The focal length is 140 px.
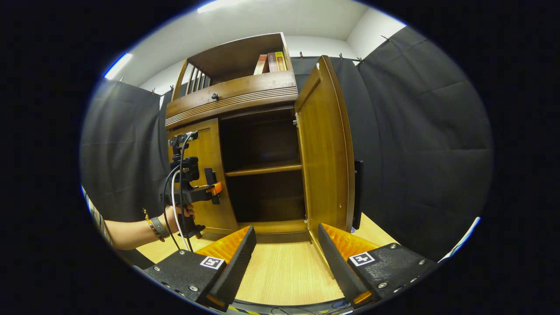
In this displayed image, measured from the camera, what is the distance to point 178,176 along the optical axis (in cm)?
28.7

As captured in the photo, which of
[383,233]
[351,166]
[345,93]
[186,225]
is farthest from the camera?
[345,93]

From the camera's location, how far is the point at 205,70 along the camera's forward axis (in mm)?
731

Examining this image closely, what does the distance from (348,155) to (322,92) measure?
120mm

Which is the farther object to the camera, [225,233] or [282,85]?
[225,233]

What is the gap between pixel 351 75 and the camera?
0.919 m

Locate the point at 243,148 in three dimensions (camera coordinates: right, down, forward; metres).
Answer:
(-0.243, -0.090, 0.891)

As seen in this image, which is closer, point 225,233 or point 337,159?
point 337,159

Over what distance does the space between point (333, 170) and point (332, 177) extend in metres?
0.014

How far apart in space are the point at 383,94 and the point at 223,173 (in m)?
1.324

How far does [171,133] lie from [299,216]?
75.9 cm

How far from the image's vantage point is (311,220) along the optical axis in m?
0.425

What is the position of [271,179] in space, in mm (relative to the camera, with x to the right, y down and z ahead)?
(-66, 135, 911)

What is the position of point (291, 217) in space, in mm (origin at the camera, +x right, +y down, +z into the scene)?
(52, 315, 642)

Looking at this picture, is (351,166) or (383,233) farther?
(383,233)

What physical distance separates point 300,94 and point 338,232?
34.1 cm

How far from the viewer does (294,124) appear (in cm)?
46.1

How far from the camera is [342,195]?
0.168 m

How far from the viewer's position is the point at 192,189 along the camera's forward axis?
11.96 inches

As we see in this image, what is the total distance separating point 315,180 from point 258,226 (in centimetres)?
40.4

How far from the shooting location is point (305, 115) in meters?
0.333

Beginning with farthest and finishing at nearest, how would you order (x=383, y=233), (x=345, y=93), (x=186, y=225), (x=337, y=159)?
1. (x=345, y=93)
2. (x=383, y=233)
3. (x=186, y=225)
4. (x=337, y=159)

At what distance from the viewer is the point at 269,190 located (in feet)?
3.020
